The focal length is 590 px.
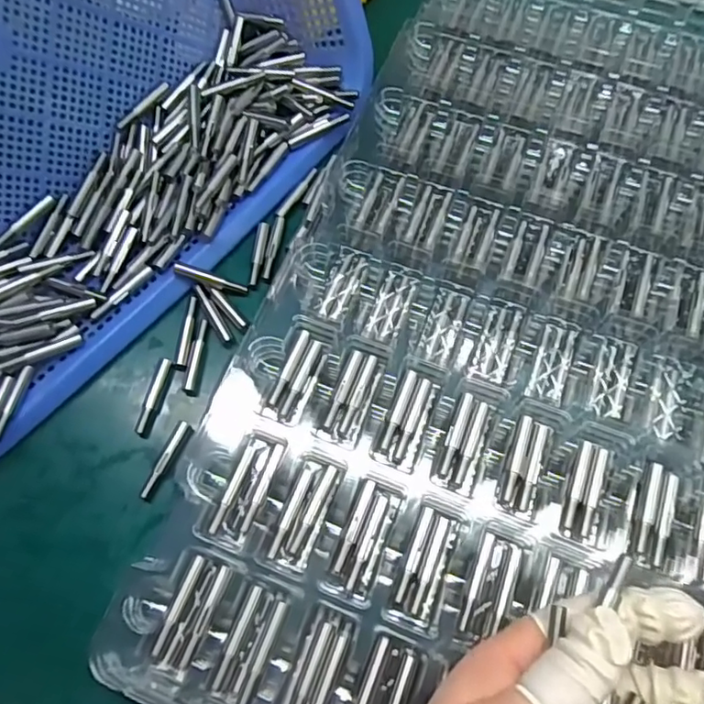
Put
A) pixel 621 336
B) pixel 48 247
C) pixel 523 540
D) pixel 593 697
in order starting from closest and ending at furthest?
pixel 593 697 → pixel 523 540 → pixel 621 336 → pixel 48 247

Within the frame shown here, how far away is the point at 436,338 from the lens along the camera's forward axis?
1.030 ft

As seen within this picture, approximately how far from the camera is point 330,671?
24.9 centimetres

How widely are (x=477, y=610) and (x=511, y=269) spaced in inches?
7.04

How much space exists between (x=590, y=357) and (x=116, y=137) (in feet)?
1.012

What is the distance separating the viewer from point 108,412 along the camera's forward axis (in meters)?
0.319

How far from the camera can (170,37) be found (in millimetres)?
365

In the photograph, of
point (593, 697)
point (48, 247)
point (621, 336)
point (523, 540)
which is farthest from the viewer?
point (48, 247)

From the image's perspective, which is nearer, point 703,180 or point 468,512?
point 468,512

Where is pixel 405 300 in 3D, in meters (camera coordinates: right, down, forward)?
(0.029, -0.029, 0.324)

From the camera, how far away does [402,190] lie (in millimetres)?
349

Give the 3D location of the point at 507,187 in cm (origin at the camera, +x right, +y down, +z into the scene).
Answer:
(9.3, -9.9, 35.2)

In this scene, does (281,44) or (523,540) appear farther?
(281,44)

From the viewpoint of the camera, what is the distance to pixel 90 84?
0.341m

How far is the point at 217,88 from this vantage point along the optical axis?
1.211 ft

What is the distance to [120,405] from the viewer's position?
1.054 ft

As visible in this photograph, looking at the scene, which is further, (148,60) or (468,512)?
(148,60)

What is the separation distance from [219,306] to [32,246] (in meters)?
0.120

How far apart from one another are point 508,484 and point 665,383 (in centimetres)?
10.3

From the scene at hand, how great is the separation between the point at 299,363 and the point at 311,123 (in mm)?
168

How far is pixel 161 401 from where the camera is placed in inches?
12.77

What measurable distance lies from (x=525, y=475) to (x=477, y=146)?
0.669ft

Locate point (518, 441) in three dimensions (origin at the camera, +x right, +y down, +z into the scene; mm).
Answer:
(81, 43, 286)
